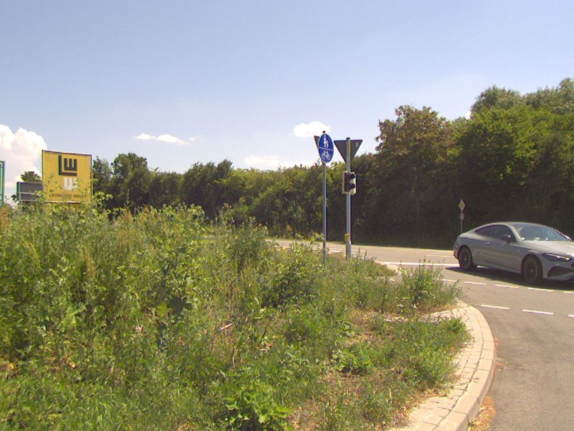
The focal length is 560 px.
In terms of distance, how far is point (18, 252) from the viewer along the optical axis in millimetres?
5376

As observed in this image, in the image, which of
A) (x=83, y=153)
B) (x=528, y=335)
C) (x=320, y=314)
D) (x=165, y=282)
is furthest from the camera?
(x=83, y=153)

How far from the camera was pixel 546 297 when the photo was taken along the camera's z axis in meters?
11.6

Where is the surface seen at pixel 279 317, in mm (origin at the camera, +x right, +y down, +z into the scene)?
(-105, 1174, 6711)

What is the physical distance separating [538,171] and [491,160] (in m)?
2.91

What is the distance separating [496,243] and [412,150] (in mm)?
27831

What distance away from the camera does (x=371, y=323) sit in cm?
820

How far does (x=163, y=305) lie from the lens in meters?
6.24

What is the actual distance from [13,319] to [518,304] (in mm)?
8864

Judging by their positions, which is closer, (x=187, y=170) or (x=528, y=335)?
(x=528, y=335)

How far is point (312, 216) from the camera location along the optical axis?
2022 inches

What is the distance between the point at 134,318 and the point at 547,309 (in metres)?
7.46

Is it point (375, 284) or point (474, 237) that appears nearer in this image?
point (375, 284)

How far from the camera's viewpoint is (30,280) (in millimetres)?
5575

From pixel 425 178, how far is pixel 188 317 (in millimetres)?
38042

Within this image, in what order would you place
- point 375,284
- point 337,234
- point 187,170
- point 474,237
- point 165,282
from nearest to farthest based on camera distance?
point 165,282 → point 375,284 → point 474,237 → point 337,234 → point 187,170

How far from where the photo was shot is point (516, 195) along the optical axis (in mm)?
40880

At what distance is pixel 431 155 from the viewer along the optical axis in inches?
1698

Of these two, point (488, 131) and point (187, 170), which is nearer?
point (488, 131)

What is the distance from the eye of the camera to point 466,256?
671 inches

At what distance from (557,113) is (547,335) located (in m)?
41.3

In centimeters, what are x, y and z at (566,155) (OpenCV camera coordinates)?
(1767, -364, 3833)

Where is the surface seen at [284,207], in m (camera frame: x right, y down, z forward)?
(-0.39, -0.69, 55.41)
